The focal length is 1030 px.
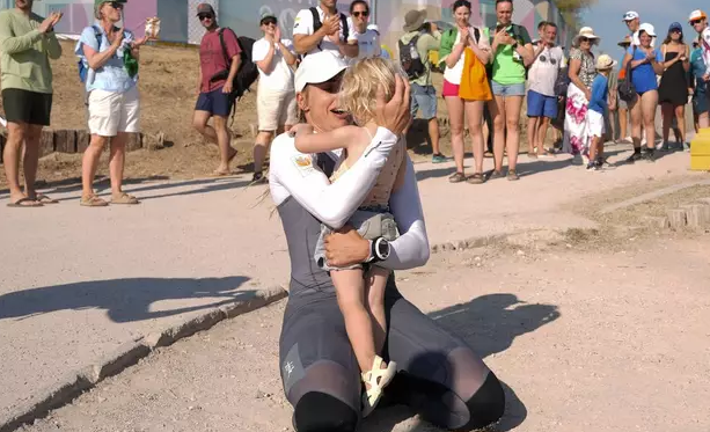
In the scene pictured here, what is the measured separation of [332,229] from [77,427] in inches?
47.4

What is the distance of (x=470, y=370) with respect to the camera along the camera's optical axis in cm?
387

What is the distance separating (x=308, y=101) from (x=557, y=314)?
201cm

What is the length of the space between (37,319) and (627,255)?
402cm

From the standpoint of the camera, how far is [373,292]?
13.3 feet

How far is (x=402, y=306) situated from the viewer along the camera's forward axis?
4215 millimetres

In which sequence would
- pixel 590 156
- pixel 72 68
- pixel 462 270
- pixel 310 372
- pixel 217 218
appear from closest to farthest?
pixel 310 372 < pixel 462 270 < pixel 217 218 < pixel 590 156 < pixel 72 68

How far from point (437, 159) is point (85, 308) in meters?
8.01

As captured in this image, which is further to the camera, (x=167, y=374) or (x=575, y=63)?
(x=575, y=63)

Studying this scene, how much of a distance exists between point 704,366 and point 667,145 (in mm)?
10176

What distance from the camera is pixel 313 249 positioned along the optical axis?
4234 millimetres

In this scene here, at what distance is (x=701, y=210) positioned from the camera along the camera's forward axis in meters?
8.43

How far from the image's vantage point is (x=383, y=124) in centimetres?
392

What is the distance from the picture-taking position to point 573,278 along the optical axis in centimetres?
637

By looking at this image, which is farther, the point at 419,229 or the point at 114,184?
the point at 114,184

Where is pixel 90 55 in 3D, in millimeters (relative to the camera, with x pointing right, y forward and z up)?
(-2215, 8625, 1351)

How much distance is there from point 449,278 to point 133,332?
2.19m

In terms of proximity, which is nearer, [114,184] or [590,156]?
[114,184]

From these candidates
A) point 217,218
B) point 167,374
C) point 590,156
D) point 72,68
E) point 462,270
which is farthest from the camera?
point 72,68

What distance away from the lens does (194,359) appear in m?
4.62

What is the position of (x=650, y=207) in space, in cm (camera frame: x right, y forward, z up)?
(250, 872, 7)

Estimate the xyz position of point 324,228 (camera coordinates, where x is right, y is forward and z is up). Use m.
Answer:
(-0.12, 4.06, -0.05)

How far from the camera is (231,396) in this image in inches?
164
